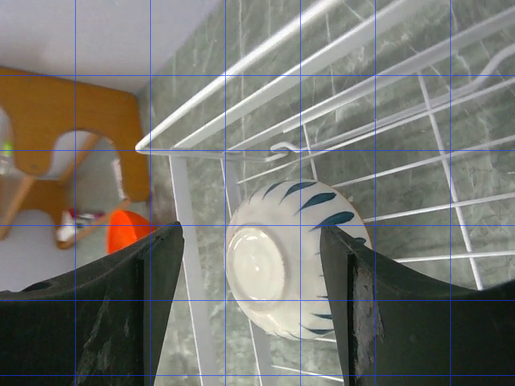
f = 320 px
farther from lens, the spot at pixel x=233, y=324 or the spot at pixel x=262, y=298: the spot at pixel x=233, y=324
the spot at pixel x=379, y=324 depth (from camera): 3.1 inches
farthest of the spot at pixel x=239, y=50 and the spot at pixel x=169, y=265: the spot at pixel x=239, y=50
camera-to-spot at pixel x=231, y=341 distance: 14.8 inches
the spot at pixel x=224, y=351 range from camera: 15.1 inches
